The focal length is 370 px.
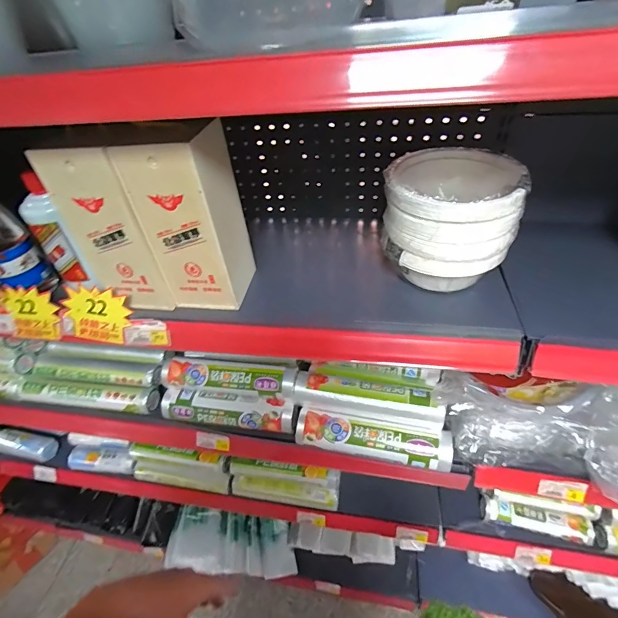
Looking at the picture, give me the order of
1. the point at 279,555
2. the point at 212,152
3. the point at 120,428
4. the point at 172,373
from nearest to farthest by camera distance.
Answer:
the point at 212,152, the point at 172,373, the point at 120,428, the point at 279,555

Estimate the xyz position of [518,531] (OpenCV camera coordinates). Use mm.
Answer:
(438, 463, 791)

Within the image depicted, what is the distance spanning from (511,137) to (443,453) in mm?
499

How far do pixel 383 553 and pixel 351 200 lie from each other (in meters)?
1.00

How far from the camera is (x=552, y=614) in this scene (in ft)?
3.16

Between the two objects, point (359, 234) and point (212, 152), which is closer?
point (212, 152)

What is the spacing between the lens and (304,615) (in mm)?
1101

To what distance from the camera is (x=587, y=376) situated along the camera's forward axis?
1.422ft

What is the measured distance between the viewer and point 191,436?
70.4 centimetres

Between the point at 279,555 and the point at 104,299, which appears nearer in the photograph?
the point at 104,299

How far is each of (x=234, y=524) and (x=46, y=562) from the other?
73.5 centimetres

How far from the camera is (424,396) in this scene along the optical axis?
61.0 cm

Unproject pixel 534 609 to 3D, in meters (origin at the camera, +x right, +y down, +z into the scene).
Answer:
(0.580, 0.772, 0.982)

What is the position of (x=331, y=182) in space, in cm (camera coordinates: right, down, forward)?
(4.1, -23.1, 66.3)

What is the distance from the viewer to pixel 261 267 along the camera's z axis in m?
0.58

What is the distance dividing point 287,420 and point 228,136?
500 millimetres

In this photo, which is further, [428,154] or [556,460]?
[556,460]

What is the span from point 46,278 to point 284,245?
1.254 feet

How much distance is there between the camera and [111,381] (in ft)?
2.46

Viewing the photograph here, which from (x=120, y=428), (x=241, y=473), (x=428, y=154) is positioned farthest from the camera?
(x=241, y=473)

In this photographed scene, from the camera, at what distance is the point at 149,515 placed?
3.745 feet

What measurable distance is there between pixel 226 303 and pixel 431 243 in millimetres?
278

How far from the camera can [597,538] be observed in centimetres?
75.9
